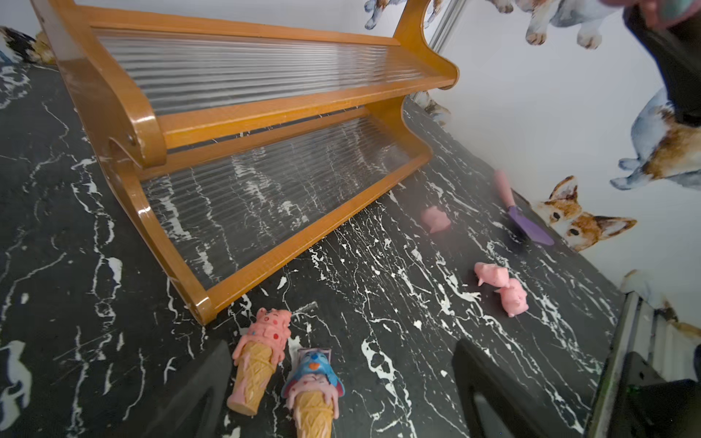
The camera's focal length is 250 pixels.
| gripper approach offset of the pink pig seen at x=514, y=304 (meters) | 0.190 |
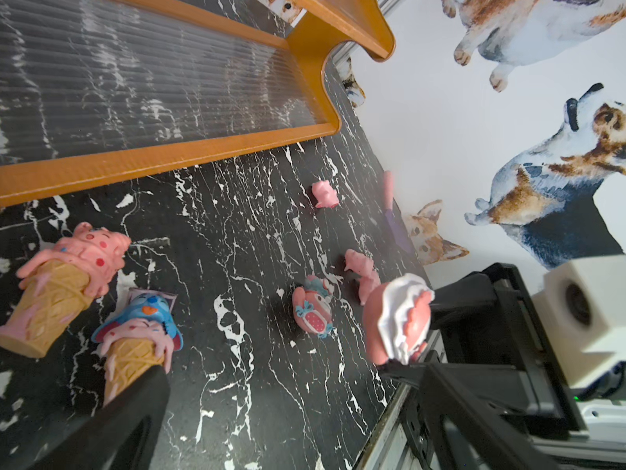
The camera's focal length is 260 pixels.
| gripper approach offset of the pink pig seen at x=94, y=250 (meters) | 0.070 |
